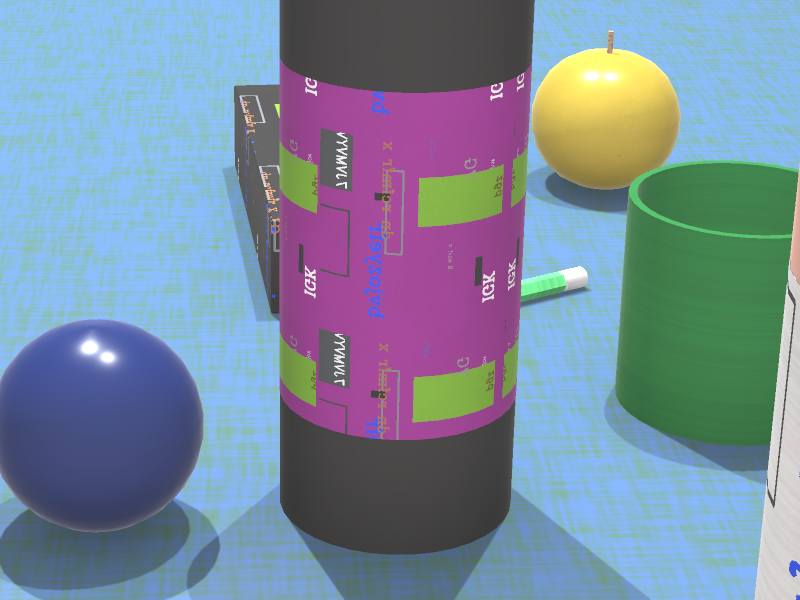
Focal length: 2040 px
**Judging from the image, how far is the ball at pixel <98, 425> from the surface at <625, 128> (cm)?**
38.2 cm.

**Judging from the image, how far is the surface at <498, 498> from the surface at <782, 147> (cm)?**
42.6 cm.

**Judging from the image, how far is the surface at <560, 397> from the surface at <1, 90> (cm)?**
45.4 cm.

